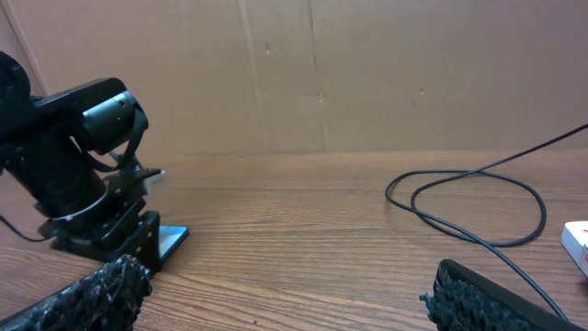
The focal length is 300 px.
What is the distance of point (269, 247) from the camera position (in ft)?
1.296

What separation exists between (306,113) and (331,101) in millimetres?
60

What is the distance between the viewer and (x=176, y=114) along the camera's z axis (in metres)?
0.753

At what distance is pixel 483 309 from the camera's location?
2.82 inches

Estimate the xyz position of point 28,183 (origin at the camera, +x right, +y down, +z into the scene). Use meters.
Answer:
(-0.242, 0.018, 0.272)

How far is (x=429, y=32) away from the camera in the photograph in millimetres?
506

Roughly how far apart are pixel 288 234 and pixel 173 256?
0.163m

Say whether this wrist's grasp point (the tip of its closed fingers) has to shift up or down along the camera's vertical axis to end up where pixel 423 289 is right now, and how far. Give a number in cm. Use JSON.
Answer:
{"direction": "down", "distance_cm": 9.2}

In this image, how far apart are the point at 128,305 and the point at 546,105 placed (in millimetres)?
643

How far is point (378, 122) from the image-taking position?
59.8 centimetres

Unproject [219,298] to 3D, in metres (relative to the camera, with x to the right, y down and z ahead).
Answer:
(-0.080, 0.149, 0.330)

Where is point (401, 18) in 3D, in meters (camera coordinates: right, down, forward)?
(0.191, -0.251, 0.511)

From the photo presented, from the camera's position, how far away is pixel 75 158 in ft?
0.953

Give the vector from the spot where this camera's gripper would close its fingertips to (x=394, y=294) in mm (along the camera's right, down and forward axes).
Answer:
(105, 97, 205)

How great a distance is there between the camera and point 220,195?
54.8 centimetres

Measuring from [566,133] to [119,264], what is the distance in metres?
0.637

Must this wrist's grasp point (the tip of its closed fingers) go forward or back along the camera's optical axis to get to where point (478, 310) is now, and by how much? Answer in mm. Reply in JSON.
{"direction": "back", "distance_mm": 21}

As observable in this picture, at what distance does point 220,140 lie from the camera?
74.1 centimetres

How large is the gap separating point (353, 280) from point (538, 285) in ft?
0.574

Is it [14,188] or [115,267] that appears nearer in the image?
[115,267]

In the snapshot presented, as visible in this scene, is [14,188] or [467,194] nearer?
[467,194]

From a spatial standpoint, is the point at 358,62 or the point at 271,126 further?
the point at 271,126

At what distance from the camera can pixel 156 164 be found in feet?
2.497

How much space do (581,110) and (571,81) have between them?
0.053m

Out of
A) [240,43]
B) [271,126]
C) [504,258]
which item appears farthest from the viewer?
[271,126]

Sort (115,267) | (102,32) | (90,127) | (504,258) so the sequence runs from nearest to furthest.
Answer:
(115,267) → (90,127) → (504,258) → (102,32)

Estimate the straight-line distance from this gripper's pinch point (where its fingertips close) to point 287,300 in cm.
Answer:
24.5
